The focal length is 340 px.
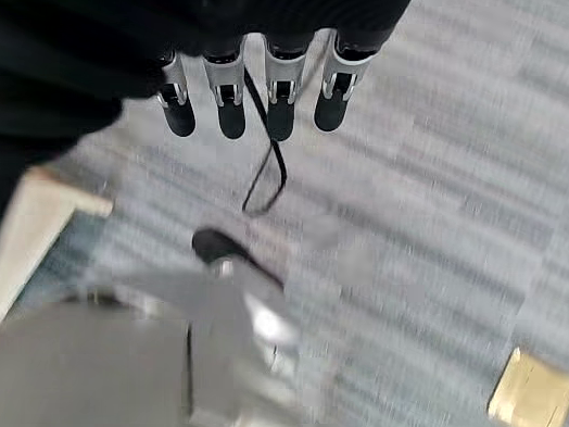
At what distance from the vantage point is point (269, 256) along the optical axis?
58.2cm

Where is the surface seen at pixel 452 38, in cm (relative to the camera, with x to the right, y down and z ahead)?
(28.7, -30.2, 62.3)

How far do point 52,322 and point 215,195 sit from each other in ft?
1.56

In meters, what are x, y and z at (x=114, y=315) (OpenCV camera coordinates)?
(-0.076, 0.046, 0.147)

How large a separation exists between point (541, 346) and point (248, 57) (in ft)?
2.25

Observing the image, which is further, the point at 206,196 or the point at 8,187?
the point at 206,196

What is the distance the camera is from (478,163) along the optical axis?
1.976 ft

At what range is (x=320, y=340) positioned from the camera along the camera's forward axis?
568 millimetres

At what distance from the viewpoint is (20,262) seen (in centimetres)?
44.2

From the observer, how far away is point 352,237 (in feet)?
1.94

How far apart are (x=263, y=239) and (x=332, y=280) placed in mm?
135

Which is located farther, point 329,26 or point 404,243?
point 404,243

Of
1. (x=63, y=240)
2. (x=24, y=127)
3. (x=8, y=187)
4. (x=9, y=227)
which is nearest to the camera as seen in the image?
(x=24, y=127)

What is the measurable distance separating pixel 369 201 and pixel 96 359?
52.8 centimetres

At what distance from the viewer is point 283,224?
23.27 inches

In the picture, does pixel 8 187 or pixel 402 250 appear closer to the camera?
pixel 8 187

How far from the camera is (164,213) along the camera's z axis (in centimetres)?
59.1

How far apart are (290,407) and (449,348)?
18.82 inches

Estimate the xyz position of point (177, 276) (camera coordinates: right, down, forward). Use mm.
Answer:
(-75, 44, 234)

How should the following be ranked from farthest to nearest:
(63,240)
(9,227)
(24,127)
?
(63,240) > (9,227) > (24,127)

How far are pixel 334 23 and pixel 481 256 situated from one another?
615mm

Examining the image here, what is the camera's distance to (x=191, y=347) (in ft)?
0.54

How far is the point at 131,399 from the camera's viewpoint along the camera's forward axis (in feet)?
0.38
